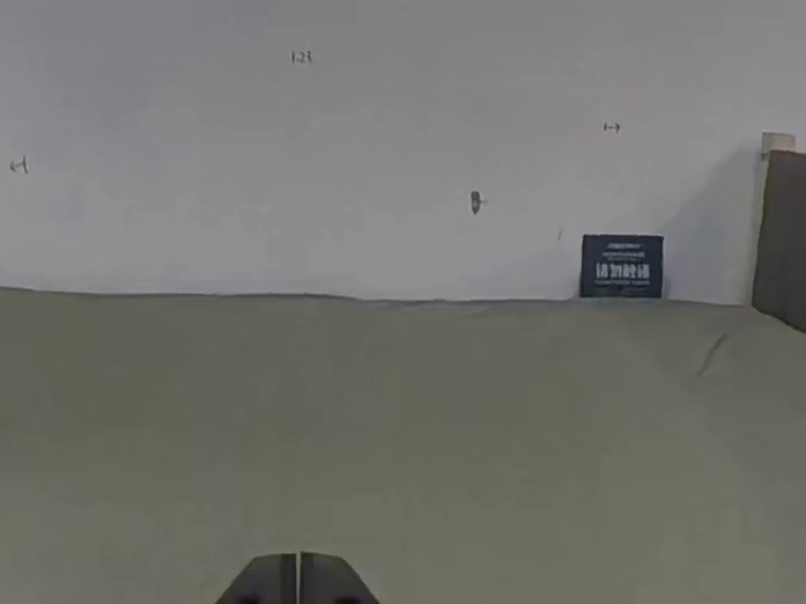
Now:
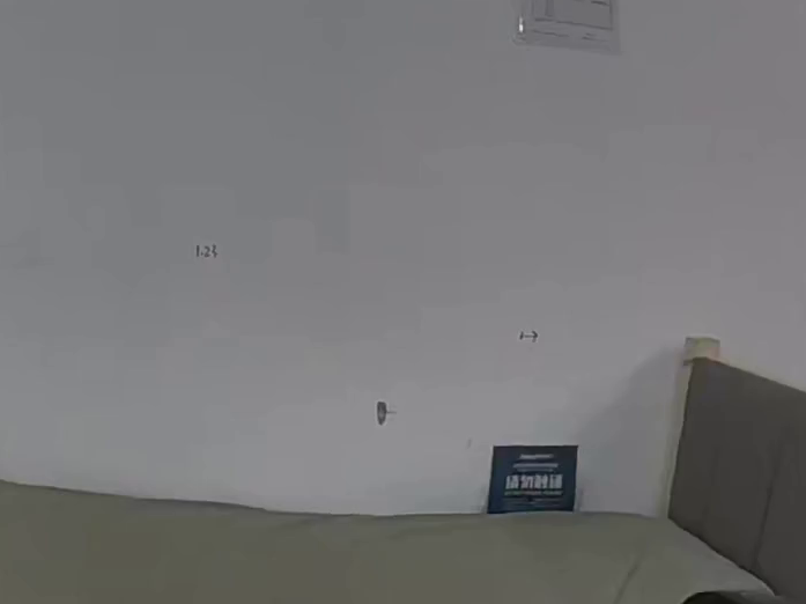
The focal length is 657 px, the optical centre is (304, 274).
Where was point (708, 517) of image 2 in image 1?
[788, 301]
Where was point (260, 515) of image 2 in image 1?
[364, 303]
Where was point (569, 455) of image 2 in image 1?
[655, 245]
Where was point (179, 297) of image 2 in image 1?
[277, 103]
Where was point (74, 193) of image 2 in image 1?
[169, 16]
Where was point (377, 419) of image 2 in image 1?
[471, 209]
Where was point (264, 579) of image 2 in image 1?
[372, 346]
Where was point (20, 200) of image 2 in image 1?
[117, 29]
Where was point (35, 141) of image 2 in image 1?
out of view
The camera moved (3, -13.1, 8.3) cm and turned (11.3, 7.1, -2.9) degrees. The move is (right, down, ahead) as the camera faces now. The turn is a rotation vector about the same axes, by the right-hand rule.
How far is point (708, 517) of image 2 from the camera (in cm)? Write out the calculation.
Same point in image 1: (788, 301)
Lens distortion: too large to triangulate
Depth by eye ≈ 93.3 cm
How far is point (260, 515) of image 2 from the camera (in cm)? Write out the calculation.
Same point in image 1: (364, 303)
Lens distortion: too large to triangulate
Depth by eye ≈ 112.5 cm
